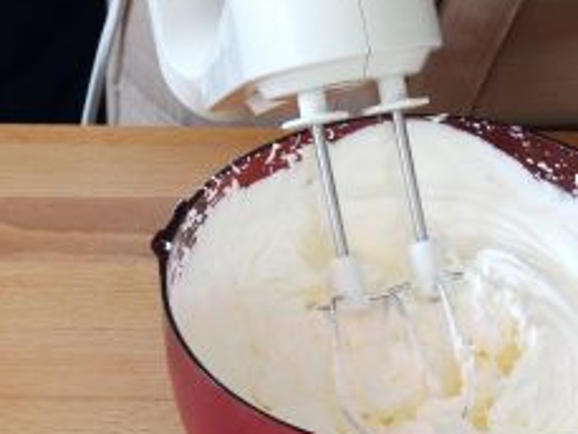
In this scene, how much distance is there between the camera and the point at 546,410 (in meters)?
0.92

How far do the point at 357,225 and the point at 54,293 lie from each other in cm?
18

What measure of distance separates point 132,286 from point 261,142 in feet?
0.41

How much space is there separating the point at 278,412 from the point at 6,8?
3.40 ft

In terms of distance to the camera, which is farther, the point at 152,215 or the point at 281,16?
the point at 152,215

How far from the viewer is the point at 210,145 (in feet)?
3.73

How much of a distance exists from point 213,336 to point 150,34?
16.1 inches

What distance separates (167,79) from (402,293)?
0.28 meters

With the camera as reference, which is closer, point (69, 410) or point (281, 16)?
point (281, 16)

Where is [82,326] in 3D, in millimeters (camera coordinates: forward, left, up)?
(1040, 109, -58)

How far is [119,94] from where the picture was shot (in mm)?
1347

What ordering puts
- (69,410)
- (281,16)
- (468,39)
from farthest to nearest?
(468,39)
(69,410)
(281,16)

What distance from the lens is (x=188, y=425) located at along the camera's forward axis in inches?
34.5

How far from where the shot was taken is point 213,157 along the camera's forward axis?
3.70 feet

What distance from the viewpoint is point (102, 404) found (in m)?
1.01

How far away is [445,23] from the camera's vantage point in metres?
1.20

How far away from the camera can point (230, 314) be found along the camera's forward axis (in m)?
0.94

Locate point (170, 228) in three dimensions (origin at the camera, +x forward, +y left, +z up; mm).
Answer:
(900, 54, -5)

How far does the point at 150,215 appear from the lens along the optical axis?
3.60 ft

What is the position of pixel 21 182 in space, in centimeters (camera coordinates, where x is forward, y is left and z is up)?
(111, 15, 2)

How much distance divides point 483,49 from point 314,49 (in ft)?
1.29

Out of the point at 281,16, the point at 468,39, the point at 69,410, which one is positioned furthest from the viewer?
the point at 468,39

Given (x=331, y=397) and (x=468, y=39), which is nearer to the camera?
(x=331, y=397)
